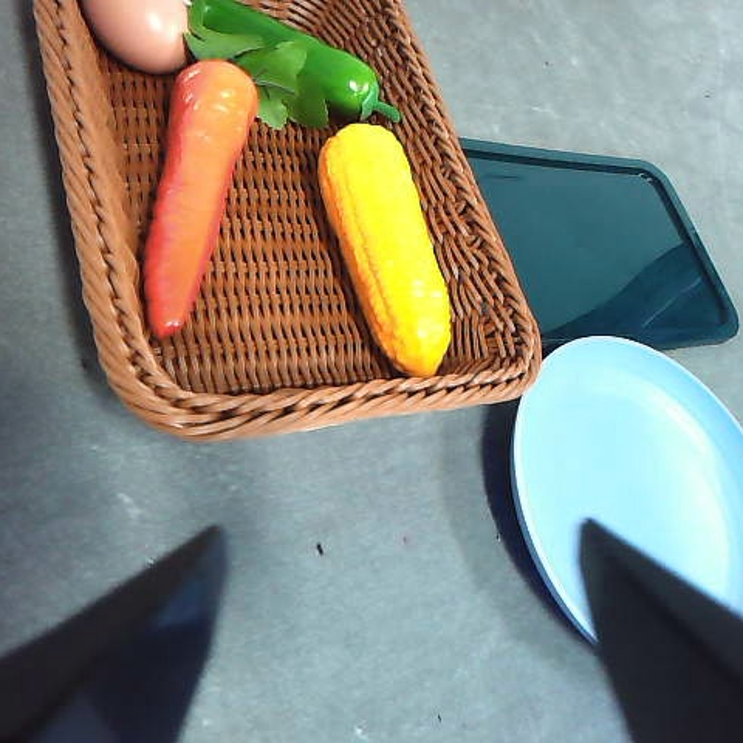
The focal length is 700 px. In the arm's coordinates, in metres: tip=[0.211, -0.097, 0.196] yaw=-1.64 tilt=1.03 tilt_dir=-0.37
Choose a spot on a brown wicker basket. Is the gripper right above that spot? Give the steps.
Brown wicker basket: at (101, 296)
Where the gripper would land: (192, 708)
Error right in the picture ≈ -0.065 m
Error up in the picture ≈ 0.115 m
Picture right, in the arm's axes = (cos(yaw), sin(yaw)) = (cos(-1.64), sin(-1.64)) = (-0.069, -0.998)
Picture up, in the arm's axes = (-sin(yaw), cos(yaw)) = (0.998, -0.069)
Move = error right · picture right + error up · picture up = -0.065 · (-0.069, -0.998) + 0.115 · (0.998, -0.069) = (0.119, 0.057) m
Target = tip + move = (0.211, -0.097) + (0.119, 0.057) = (0.330, -0.040) m
Distance to move = √(0.119² + 0.057²) = 0.132 m
Lined up (within 0.02 m)? 0.132 ≥ 0.02, so no
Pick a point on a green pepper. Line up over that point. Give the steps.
Green pepper: at (293, 64)
Where the gripper would land: (192, 708)
Error right in the picture ≈ -0.011 m (measured in the arm's xy plane; from this camera angle, the point appears right of the landing spot)
Error up in the picture ≈ 0.297 m
Picture right, in the arm's axes = (cos(yaw), sin(yaw)) = (cos(-1.64), sin(-1.64)) = (-0.069, -0.998)
Picture up, in the arm's axes = (-sin(yaw), cos(yaw)) = (0.998, -0.069)
Move = error right · picture right + error up · picture up = -0.011 · (-0.069, -0.998) + 0.297 · (0.998, -0.069) = (0.297, -0.010) m
Target = tip + move = (0.211, -0.097) + (0.297, -0.010) = (0.508, -0.107) m
Distance to move = √(0.297² + (-0.010)²) = 0.297 m
Lined up to begin with (within 0.02 m)? 0.297 ≥ 0.02, so no
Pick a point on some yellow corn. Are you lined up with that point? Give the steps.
Yellow corn: at (386, 246)
Where the gripper would land: (192, 708)
Error right in the picture ≈ 0.045 m
Error up in the picture ≈ 0.193 m
Picture right, in the arm's axes = (cos(yaw), sin(yaw)) = (cos(-1.64), sin(-1.64)) = (-0.069, -0.998)
Picture up, in the arm's axes = (-sin(yaw), cos(yaw)) = (0.998, -0.069)
Move = error right · picture right + error up · picture up = 0.045 · (-0.069, -0.998) + 0.193 · (0.998, -0.069) = (0.190, -0.058) m
Target = tip + move = (0.211, -0.097) + (0.190, -0.058) = (0.401, -0.155) m
Distance to move = √(0.190² + (-0.058)²) = 0.199 m
Lined up (within 0.02 m)? 0.199 ≥ 0.02, so no
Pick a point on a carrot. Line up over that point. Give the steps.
Carrot: at (194, 177)
Where the gripper would land: (192, 708)
Error right in the picture ≈ -0.045 m
Error up in the picture ≈ 0.202 m
Picture right, in the arm's axes = (cos(yaw), sin(yaw)) = (cos(-1.64), sin(-1.64)) = (-0.069, -0.998)
Picture up, in the arm's axes = (-sin(yaw), cos(yaw)) = (0.998, -0.069)
Move = error right · picture right + error up · picture up = -0.045 · (-0.069, -0.998) + 0.202 · (0.998, -0.069) = (0.205, 0.031) m
Target = tip + move = (0.211, -0.097) + (0.205, 0.031) = (0.416, -0.066) m
Distance to move = √(0.205² + 0.031²) = 0.207 m
Lined up to begin with (within 0.02 m)? 0.207 ≥ 0.02, so no
